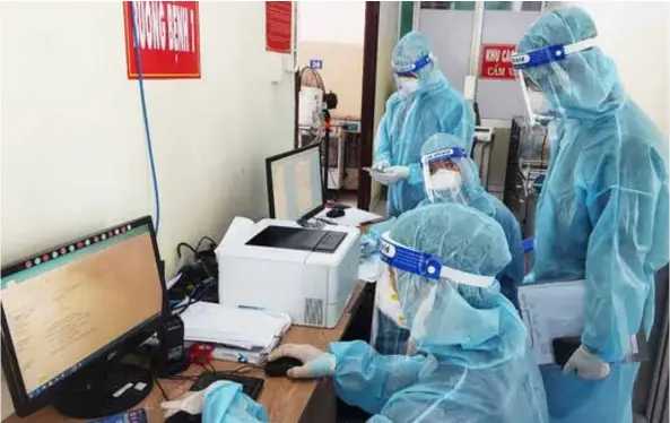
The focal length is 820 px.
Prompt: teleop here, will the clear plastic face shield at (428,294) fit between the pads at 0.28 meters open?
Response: yes

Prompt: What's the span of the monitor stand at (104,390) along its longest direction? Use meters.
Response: 0.24 meters

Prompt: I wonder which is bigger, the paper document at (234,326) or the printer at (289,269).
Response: the printer

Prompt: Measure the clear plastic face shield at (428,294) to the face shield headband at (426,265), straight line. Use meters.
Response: 0.07 meters

